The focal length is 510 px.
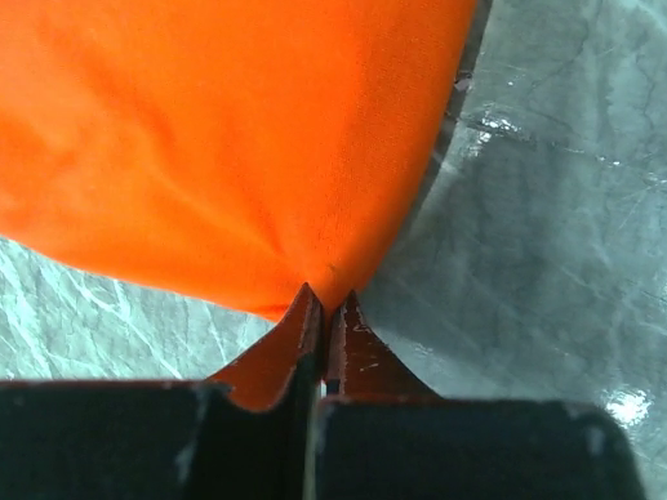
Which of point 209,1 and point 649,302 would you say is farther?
point 209,1

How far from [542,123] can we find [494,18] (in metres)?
0.027

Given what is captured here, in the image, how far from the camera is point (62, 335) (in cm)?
22.7

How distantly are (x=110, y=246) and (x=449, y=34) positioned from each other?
137 millimetres

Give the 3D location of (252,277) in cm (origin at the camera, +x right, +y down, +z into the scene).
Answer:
(-2.6, 0.9, 16.1)

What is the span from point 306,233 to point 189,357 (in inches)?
3.24

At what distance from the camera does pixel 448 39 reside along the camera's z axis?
11.6cm

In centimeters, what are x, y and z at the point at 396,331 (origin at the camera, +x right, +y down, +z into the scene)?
(1.9, 2.4, 15.0)

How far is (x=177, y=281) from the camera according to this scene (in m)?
0.175

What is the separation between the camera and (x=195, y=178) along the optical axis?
0.519 ft

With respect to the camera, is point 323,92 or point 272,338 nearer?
point 272,338

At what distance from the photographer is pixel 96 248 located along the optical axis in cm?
18.8

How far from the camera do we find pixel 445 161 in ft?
0.426

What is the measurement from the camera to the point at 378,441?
32mm

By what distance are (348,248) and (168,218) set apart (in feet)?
0.220

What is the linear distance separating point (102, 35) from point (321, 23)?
76 millimetres

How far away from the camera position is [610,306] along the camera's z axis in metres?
0.121

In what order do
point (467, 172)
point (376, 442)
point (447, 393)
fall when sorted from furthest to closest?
point (447, 393) → point (467, 172) → point (376, 442)

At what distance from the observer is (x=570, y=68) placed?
4.36 inches

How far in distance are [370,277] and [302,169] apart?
0.123 ft

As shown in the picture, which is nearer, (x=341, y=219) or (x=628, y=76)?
(x=628, y=76)

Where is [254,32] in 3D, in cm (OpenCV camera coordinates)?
(-2.1, -5.9, 13.5)

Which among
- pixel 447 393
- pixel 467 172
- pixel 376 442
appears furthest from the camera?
pixel 447 393
